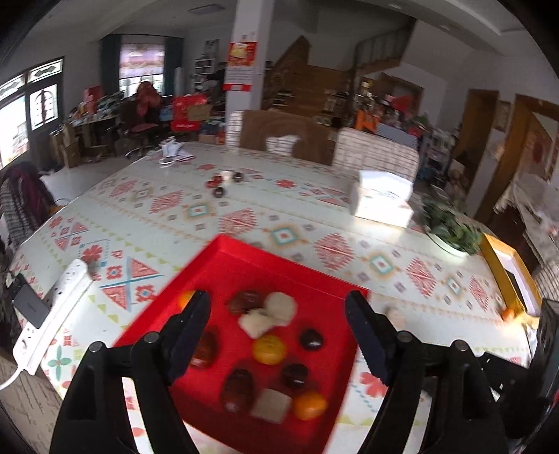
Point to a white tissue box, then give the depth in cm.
(381, 199), 42 centimeters
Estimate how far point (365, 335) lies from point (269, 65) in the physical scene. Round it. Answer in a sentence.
Point (269, 65) and point (365, 335) are 406 centimeters apart.
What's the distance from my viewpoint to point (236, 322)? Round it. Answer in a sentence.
The range from the camera to point (236, 322) is 23 centimeters.
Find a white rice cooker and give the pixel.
I can't answer that: there isn't a white rice cooker in the photo.
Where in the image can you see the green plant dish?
(451, 234)
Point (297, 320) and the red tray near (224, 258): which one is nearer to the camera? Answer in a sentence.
Point (297, 320) and the red tray near (224, 258) differ in depth, and the closer of them is point (297, 320).
